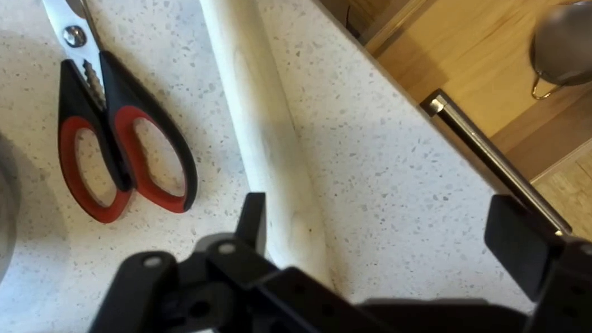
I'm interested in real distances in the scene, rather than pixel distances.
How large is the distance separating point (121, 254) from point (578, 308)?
1.021 ft

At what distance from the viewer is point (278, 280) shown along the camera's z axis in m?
0.09

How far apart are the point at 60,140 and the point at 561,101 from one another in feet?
1.85

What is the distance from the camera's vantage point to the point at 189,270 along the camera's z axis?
0.11 meters

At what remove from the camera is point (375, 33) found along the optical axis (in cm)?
46.6

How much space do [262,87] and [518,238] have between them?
0.14 meters

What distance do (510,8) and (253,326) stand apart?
526 millimetres

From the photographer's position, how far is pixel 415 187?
0.27 m

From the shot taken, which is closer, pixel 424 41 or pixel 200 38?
pixel 200 38

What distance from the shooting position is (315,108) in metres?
0.25

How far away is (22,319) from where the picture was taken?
1.220ft

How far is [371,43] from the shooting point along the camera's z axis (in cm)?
44.8

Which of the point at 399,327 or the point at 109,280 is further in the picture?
the point at 109,280

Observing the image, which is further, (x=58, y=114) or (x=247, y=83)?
(x=58, y=114)

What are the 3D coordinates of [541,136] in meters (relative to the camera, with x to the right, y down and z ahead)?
(0.319, -0.039, 0.532)

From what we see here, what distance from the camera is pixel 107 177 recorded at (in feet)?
0.97

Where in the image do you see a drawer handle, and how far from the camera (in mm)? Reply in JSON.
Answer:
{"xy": [496, 156], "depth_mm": 334}

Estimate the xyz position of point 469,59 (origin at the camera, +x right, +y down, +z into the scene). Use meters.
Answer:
(0.221, -0.136, 0.521)
